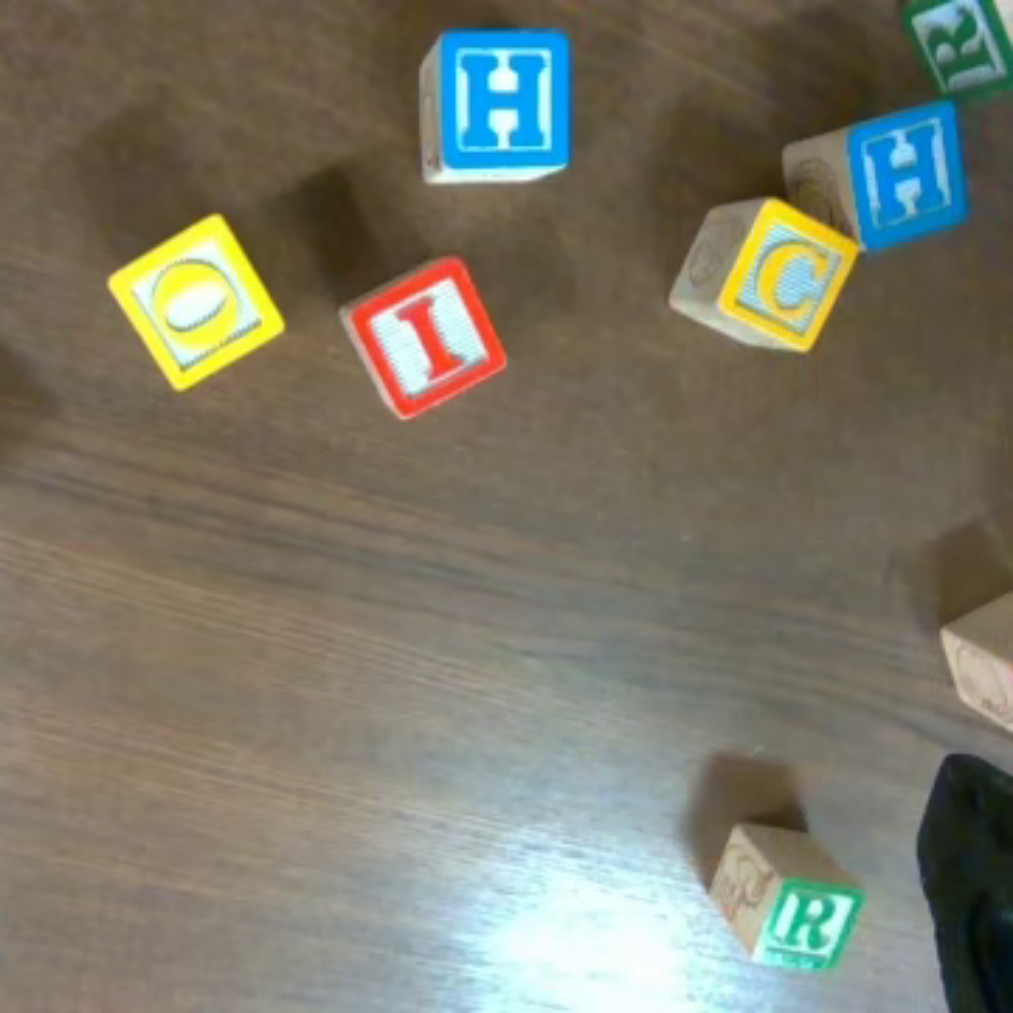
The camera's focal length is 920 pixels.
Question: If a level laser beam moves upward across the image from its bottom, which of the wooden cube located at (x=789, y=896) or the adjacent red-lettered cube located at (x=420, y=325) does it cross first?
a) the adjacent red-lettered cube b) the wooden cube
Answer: b

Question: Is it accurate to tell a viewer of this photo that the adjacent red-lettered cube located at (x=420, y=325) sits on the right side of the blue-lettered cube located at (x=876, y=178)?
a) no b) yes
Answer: a

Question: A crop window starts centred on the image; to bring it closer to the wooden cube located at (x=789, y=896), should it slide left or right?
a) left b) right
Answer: b

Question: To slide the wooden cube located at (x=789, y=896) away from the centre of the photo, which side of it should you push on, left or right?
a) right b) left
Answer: b

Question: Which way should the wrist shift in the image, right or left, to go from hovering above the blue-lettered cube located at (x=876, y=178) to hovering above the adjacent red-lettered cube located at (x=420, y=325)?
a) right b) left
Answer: b

